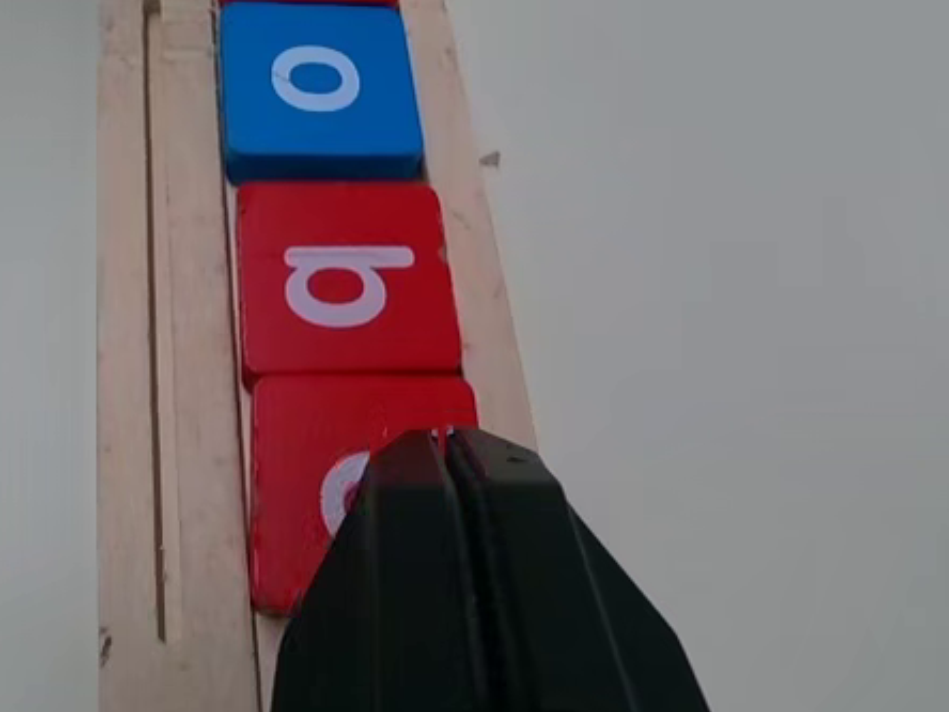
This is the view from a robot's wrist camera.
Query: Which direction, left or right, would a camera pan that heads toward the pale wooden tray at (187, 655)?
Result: left
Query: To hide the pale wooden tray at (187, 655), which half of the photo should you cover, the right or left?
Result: left
